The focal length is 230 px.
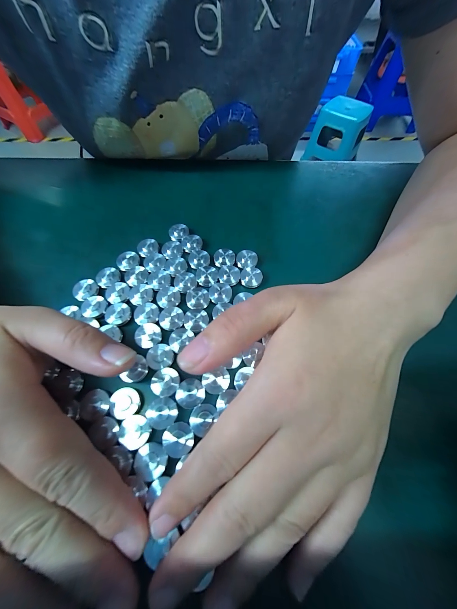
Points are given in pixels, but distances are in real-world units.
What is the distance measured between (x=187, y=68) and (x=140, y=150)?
7.0cm

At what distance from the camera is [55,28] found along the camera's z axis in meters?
0.129

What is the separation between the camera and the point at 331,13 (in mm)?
135

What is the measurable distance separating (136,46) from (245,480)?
228mm

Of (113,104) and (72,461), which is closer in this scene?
(72,461)

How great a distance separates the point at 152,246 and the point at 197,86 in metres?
0.116

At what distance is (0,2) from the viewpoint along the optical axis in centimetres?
12.0

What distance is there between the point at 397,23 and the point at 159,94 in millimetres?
167

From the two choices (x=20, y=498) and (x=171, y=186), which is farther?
(x=171, y=186)

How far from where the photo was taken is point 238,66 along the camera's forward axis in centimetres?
14.9

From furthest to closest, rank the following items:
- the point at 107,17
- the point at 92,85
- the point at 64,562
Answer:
the point at 92,85, the point at 107,17, the point at 64,562

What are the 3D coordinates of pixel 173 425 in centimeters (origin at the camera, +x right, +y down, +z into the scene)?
(-2.8, 6.2, 11.6)

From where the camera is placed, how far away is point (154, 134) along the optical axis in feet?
0.597

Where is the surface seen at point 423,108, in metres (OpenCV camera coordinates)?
(0.147, -0.147, 0.170)

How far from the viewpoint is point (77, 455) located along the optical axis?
8.7 centimetres

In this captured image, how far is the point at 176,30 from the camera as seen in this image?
0.136 m

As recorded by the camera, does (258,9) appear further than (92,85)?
No

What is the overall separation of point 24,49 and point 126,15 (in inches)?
2.72

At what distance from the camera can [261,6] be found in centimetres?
12.8

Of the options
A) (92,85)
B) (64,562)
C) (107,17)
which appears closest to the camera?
(64,562)

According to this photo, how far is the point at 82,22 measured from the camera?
12.5cm

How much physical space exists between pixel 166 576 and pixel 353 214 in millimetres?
243

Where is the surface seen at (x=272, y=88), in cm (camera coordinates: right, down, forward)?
(3.2, -15.6, 16.3)
